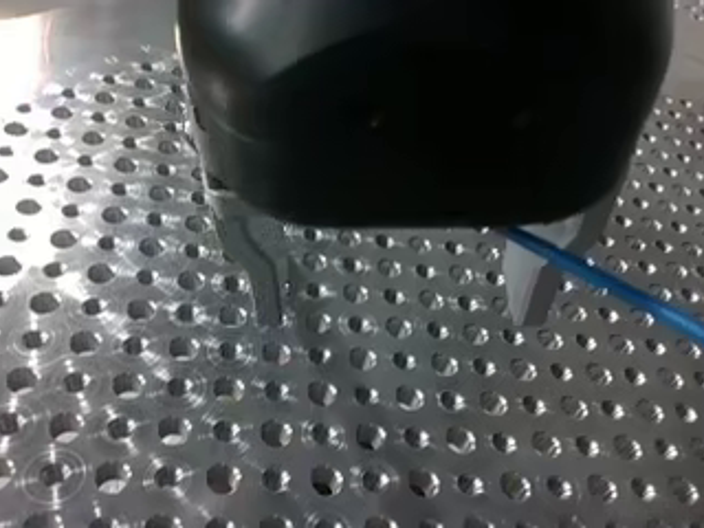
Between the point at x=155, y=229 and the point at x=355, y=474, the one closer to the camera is the point at x=355, y=474.
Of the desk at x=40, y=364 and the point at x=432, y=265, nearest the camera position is the desk at x=40, y=364.
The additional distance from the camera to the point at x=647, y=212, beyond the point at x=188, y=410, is 11.7 centimeters.
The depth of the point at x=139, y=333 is 20.7 centimeters.
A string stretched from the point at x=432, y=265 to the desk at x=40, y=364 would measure 13.8 centimeters.
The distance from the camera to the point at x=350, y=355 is 21.9 centimeters.
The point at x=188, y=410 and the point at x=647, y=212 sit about 22.7 centimeters from each other.
